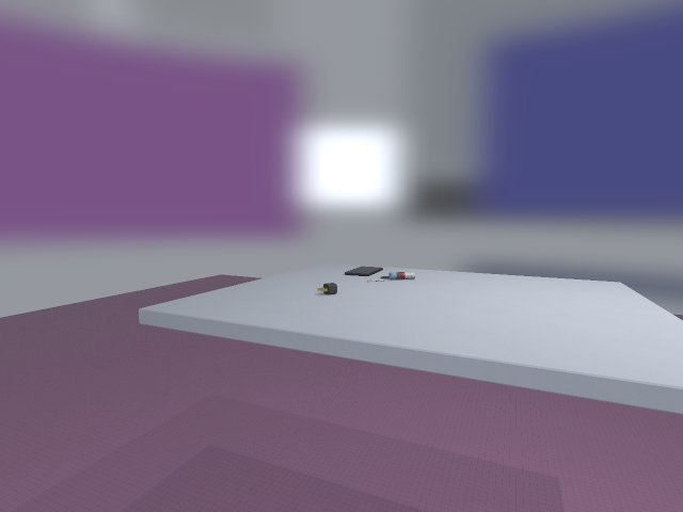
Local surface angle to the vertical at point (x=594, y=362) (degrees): 90
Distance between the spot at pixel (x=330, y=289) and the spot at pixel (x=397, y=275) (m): 0.279
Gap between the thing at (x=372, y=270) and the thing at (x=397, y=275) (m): 0.072
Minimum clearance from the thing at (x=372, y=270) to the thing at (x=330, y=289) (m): 0.262
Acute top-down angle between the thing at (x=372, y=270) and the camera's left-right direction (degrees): 68
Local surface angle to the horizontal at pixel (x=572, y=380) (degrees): 90
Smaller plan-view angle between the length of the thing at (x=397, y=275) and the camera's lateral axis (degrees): 11
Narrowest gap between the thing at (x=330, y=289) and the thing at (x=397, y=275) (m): 0.240
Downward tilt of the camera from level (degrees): 6
